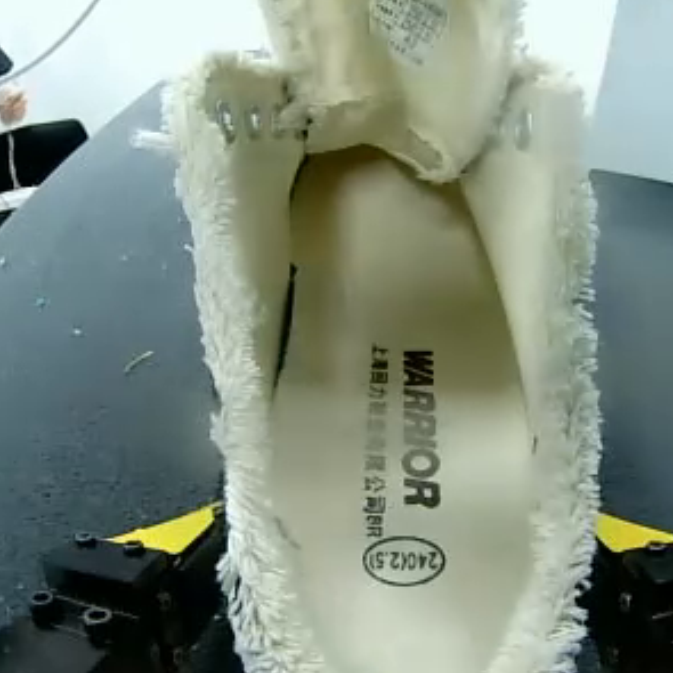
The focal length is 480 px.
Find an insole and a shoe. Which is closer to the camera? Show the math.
Insole: at (404, 455), depth ≈ 10.8 cm
Shoe: at (384, 185), depth ≈ 14.5 cm
Depths: 10.8 < 14.5
Answer: insole
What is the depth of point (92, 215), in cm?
22.7
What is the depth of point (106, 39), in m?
0.93
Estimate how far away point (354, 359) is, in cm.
12.3
